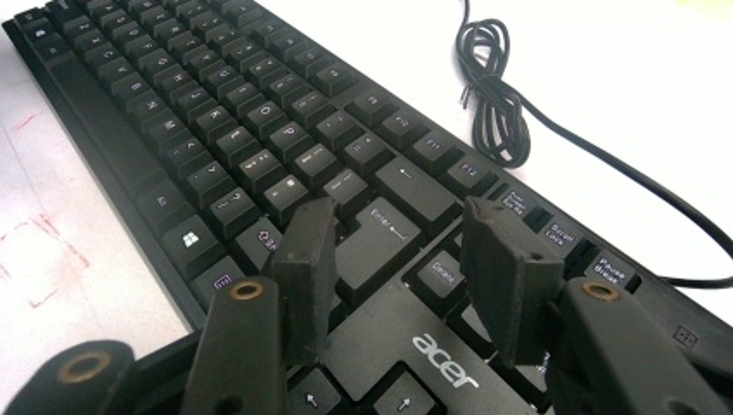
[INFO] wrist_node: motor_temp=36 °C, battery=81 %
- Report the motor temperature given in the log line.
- 36 °C
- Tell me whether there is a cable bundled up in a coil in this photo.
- Yes, a black cable is bundled in a coil near the top right.
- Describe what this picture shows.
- A black Acer keyboard with its cable bundled beside it lies on a white surface, with the two dark fingers of a gripper in the foreground.
- Can you tell how far the black Acer keyboard at pixel column 215, row 111 is from the camera? Roughly is fine. Answer in a sentence.
- Along the camera's viewing axis, the black Acer keyboard at pixel column 215, row 111 is 0.17 metres out.
- Which one is less deep in the scene, the spot at column 54, row 153 or the spot at column 206, row 217? Answer in a sentence.
- Of the two, the spot at column 54, row 153 and the spot at column 206, row 217, the one nearest the camera is the spot at column 206, row 217.
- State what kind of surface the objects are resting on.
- They are resting on a white surface with some reddish marks on it.
- Is the gap between the camera and the spot at column 230, row 248 smaller than 0.06 metres?
- no
